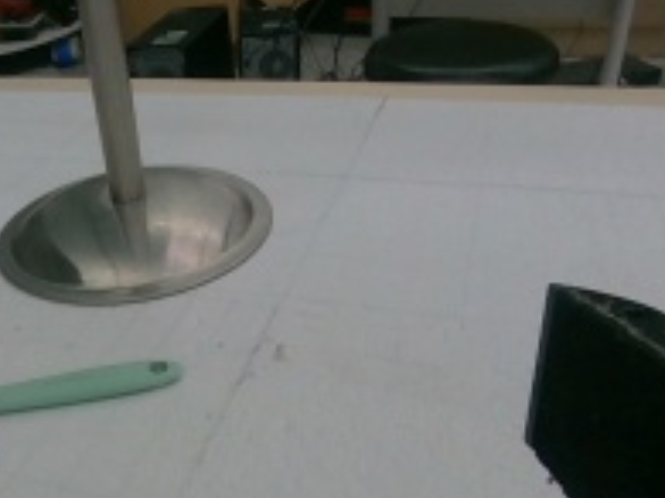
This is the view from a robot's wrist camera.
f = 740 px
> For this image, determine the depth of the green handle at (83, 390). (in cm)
27.3 cm.
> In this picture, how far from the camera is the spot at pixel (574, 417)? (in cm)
10.0 cm.
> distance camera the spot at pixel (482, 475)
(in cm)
24.4 cm.
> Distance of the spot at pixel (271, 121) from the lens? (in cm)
51.6 cm.
